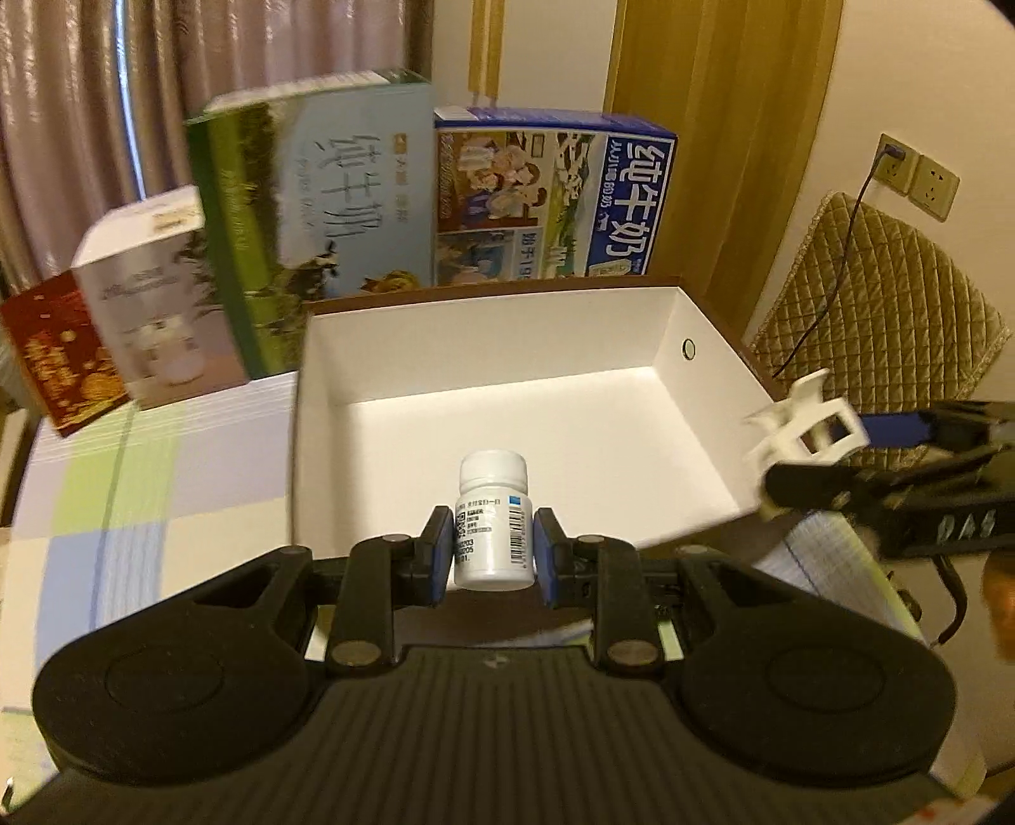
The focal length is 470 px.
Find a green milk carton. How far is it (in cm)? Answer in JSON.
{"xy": [317, 216], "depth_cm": 35.7}
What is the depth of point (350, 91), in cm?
29.2
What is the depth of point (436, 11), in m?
0.895
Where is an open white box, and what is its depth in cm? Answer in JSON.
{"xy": [507, 355], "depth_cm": 43.7}
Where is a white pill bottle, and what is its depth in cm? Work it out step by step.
Location: (492, 521)
Endpoints: (455, 520), (532, 520)
Size in the image = 532 - 455 = 77 px
Real size ≈ 2.3 cm
Distance = focal length · real size / size in the image = 470 · 2.3 / 77 = 14.0 cm
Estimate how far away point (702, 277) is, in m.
0.794
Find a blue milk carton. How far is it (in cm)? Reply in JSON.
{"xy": [552, 196], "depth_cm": 46.6}
